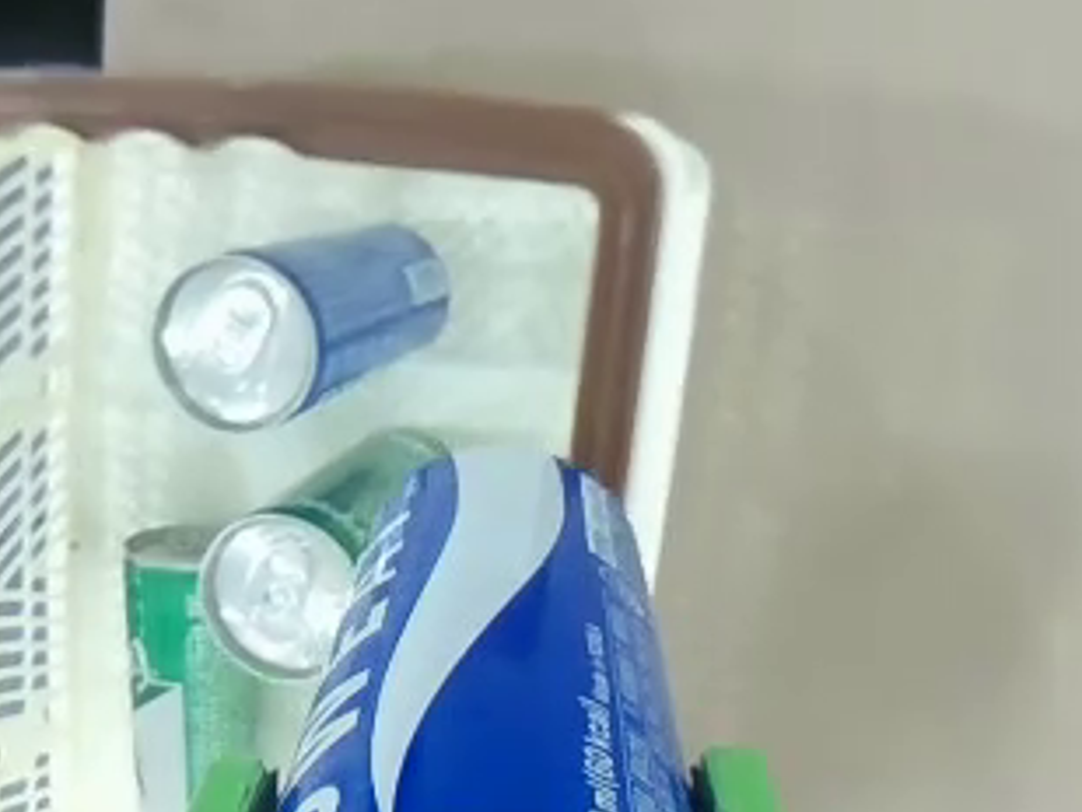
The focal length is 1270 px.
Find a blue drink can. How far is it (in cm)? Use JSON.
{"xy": [271, 327], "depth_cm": 34.7}
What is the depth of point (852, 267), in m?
0.417
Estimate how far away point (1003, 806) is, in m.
0.441
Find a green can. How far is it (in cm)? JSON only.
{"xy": [278, 565], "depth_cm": 36.6}
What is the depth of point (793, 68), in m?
0.407
